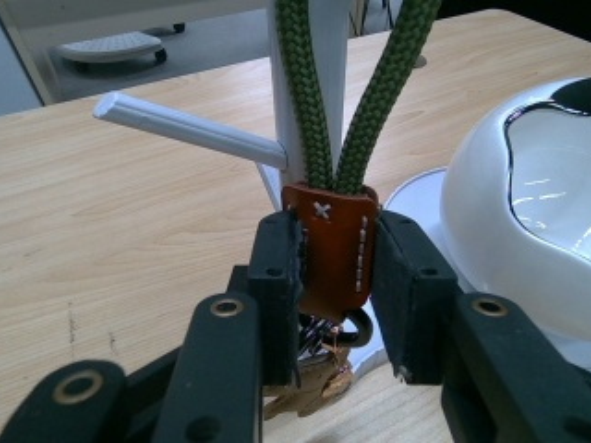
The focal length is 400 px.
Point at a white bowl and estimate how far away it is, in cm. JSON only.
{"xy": [564, 194], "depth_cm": 24.3}
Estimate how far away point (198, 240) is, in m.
0.281
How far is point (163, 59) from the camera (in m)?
1.890
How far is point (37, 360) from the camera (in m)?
0.219
